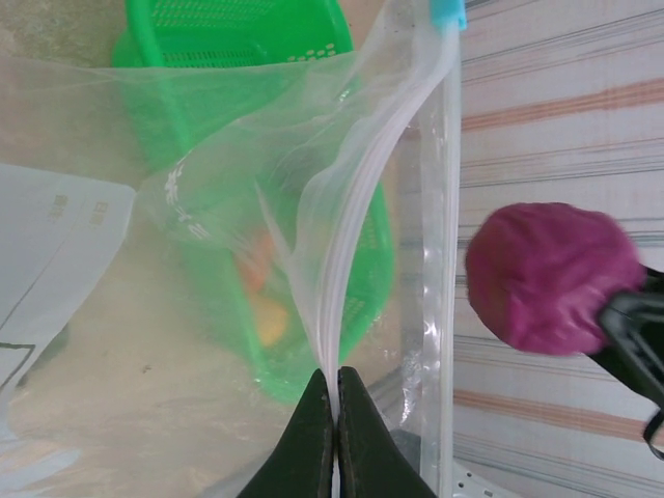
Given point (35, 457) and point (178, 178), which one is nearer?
point (35, 457)

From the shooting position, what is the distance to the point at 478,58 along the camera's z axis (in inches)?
29.35

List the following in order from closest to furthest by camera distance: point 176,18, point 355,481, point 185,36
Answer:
point 355,481
point 176,18
point 185,36

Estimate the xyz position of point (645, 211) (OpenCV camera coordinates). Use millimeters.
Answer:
(491, -55, 618)

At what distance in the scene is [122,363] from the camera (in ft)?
1.087

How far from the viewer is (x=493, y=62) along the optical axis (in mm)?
732

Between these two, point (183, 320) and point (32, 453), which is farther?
point (183, 320)

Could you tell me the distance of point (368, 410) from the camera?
0.246 ft

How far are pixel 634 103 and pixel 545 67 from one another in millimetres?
148

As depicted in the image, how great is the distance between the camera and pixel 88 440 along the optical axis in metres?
0.307

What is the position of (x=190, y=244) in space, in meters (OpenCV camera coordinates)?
(-0.128, -0.002, 0.377)

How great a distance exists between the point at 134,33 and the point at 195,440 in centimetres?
34.9

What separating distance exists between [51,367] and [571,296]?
1.092 ft

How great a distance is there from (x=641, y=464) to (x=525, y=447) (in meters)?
0.165

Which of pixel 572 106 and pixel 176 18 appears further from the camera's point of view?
pixel 572 106

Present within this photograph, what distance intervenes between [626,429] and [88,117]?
83.6cm

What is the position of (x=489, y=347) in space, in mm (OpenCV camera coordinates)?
(299, 187, 748)

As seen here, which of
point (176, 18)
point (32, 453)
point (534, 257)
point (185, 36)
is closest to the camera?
point (534, 257)

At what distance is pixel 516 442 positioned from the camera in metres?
0.728

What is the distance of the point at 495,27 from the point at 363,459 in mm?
848

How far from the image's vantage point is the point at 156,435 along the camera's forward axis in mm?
354

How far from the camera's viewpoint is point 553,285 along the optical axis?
171 millimetres

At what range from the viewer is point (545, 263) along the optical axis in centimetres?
17.4
